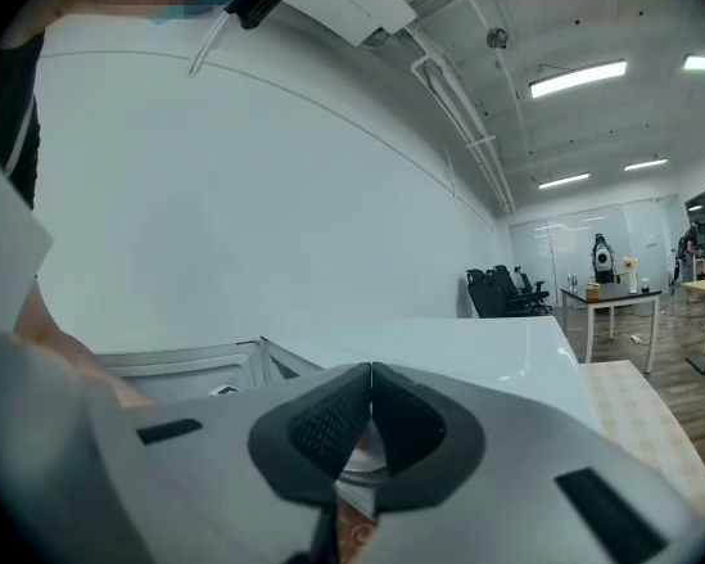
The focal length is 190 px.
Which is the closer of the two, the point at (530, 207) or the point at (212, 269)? The point at (212, 269).
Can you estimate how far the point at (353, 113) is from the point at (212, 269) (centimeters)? Approx. 123.9 cm.
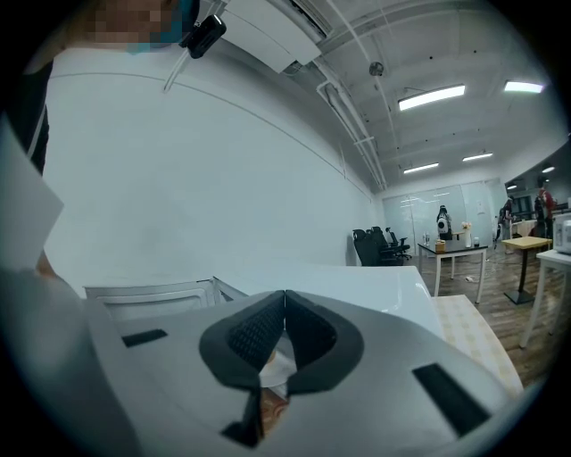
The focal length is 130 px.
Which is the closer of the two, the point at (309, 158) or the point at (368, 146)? The point at (309, 158).
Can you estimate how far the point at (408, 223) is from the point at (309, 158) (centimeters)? Approx. 475.7 cm.
